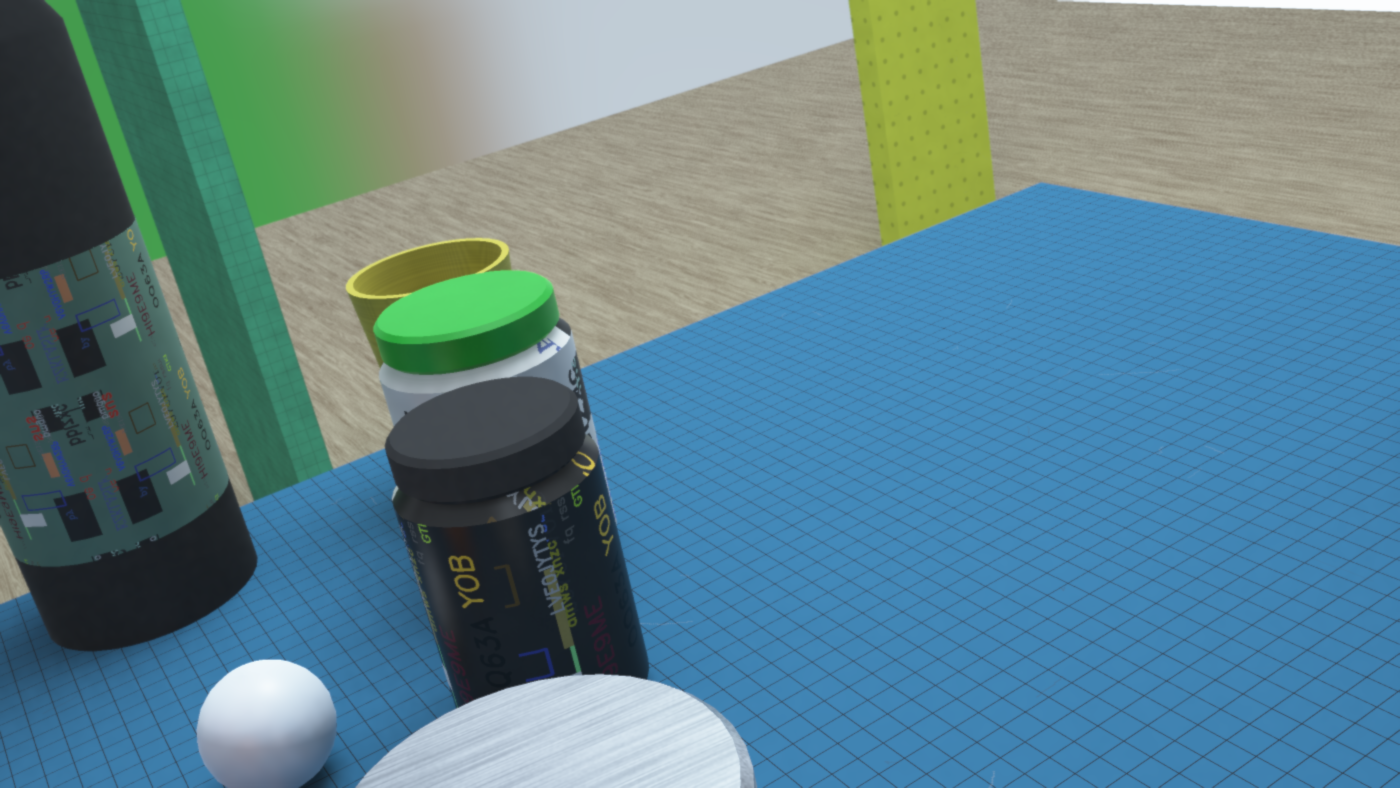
How much is the distance from the ball at (266,726) to the jar at (513,538) in cm? No need to be exact. Number only.
10
How much is the distance from the spot at (311,217) to the spot at (401,274) in cm? No need to be exact. Number only.
450
How much is the distance from the spot at (682,702) to the spot at (182,328) in cm? No need to be exact. Number only.
402
How much is the distance from the spot at (395,750) to the spot at (544,313) in cm? No need to be exact. Number only.
27
Is the camera more than 20 centimeters away from the jar at (513,538)?
yes
